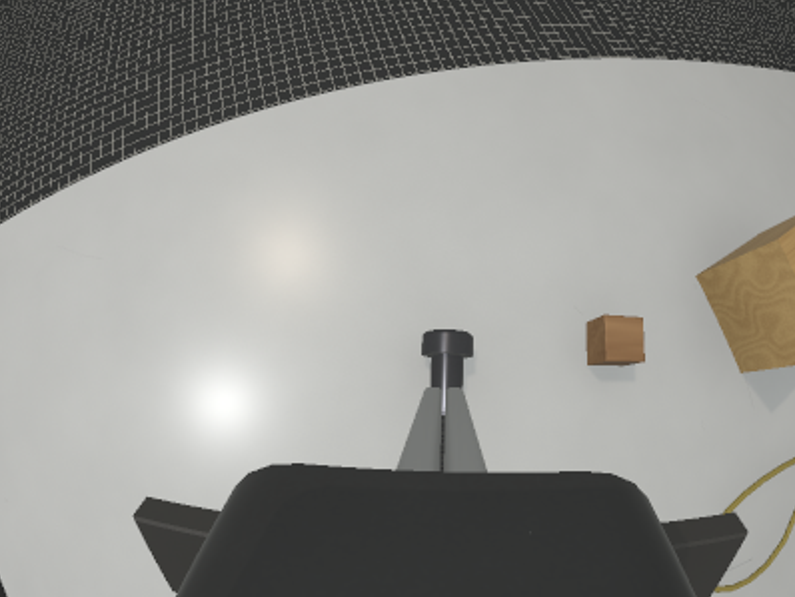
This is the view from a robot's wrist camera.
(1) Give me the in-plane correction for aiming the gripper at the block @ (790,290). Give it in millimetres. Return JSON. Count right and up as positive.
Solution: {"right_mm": 139, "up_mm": 21}
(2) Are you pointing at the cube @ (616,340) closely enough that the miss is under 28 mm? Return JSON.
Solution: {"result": false}
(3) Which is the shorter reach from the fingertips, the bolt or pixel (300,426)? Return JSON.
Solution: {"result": "bolt"}
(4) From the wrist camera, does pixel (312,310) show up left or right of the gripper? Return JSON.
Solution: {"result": "left"}
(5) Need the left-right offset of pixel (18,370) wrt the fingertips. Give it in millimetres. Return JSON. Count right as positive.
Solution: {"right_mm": -196}
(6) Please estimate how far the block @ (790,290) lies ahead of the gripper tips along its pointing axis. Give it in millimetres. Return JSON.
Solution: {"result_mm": 38}
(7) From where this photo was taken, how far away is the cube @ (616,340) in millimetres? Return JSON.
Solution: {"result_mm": 165}
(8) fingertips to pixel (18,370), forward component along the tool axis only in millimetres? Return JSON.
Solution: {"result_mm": 19}
